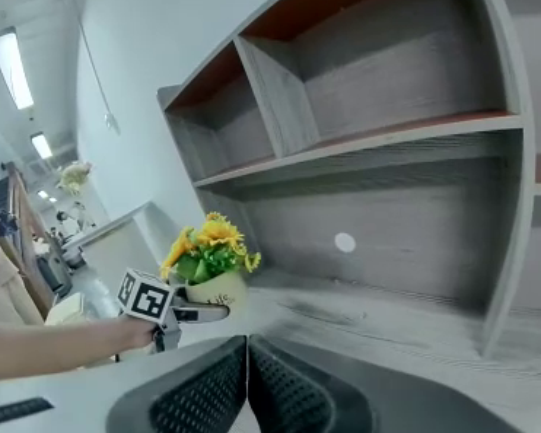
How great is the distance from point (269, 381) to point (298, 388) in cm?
2.0

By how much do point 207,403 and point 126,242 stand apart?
634 millimetres

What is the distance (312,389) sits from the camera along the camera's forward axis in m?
0.06

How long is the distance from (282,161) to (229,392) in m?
0.19

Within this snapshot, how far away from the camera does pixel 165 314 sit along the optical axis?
1.000 feet

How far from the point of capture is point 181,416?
5.3 cm

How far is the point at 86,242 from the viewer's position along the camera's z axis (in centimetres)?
47.5

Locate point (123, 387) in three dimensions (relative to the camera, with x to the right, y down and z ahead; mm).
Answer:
(-46, 54, 49)

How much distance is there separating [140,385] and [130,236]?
2.101ft

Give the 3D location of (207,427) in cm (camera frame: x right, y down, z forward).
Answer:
(-2.3, 8.4, 6.3)

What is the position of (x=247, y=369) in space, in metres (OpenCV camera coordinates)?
(-0.010, 0.074, 0.092)

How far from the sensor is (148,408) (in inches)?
1.68

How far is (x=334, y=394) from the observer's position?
5.8 centimetres

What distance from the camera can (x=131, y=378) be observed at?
0.05 m

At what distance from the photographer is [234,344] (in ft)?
0.29

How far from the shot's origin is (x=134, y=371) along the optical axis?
5.7 cm
